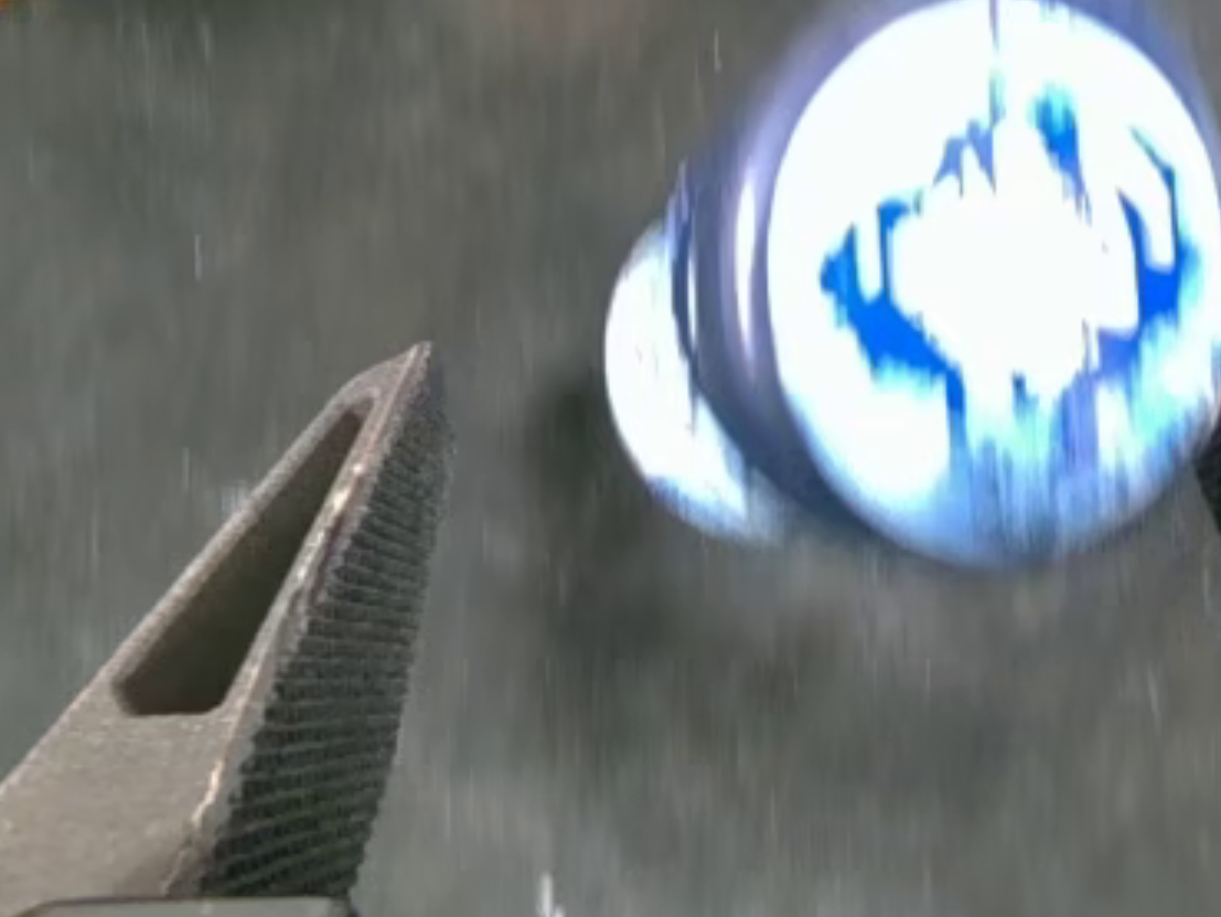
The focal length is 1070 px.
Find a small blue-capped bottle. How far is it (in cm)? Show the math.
Location: (928, 306)
Opposite edges: (748, 104), (1168, 482)
Size in the image = √((1168 - 748)² + (482 - 104)²) = 565 px
True size ≈ 4.6 cm
Distance = focal length · true size / size in the image = 1070 · 4.6 / 565 = 8.7 cm
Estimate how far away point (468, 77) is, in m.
0.15
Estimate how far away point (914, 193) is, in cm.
8.0
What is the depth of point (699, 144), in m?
0.16
